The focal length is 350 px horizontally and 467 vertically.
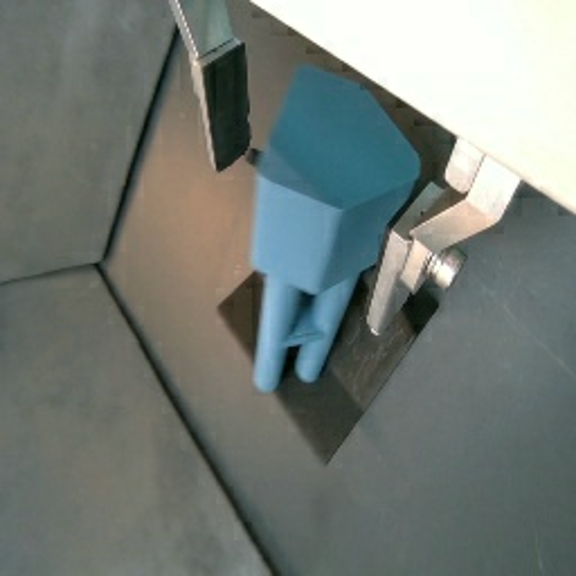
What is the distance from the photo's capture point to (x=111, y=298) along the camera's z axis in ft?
1.318

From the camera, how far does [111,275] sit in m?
0.409

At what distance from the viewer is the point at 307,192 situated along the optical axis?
12.3 centimetres

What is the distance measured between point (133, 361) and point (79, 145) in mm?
175

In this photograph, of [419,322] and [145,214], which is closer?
[419,322]

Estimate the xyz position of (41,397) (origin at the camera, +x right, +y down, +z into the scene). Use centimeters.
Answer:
(-24.9, 8.5, 36.1)

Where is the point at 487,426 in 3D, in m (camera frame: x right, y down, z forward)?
(0.128, 0.065, 0.217)

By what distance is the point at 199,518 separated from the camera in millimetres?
321

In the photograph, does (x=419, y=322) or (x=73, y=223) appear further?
(x=73, y=223)

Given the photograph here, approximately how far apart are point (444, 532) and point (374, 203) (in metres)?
0.198

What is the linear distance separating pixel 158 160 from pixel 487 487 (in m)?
0.343

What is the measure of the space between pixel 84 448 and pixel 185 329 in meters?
0.132

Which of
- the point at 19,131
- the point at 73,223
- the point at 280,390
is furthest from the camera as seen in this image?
the point at 73,223

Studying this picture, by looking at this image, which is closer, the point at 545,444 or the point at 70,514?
the point at 545,444

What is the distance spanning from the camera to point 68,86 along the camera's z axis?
12.94 inches

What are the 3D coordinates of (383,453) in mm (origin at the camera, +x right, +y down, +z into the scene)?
(74, 90, 254)

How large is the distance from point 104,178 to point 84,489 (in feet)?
0.763

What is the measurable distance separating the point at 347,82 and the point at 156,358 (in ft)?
0.996

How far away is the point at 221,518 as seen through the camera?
321 mm

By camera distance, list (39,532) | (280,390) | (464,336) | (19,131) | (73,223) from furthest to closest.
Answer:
(73,223), (19,131), (39,532), (280,390), (464,336)

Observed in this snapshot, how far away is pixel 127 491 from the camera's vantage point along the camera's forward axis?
1.082ft

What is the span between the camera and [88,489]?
0.330m

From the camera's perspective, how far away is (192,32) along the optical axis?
0.129 m
